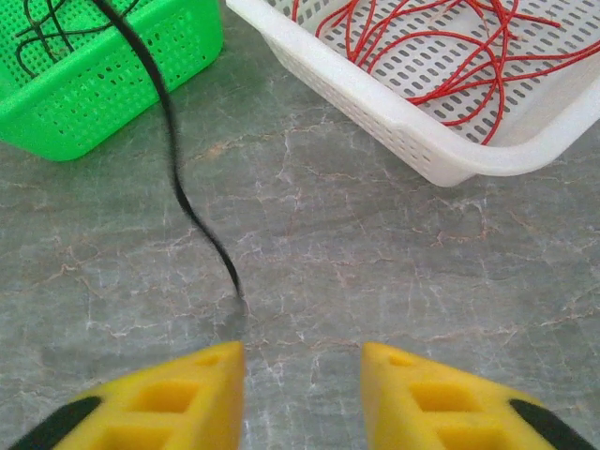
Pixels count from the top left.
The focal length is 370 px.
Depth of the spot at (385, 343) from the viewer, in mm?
240mm
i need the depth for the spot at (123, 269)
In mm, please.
281mm
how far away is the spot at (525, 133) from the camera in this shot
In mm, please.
220mm
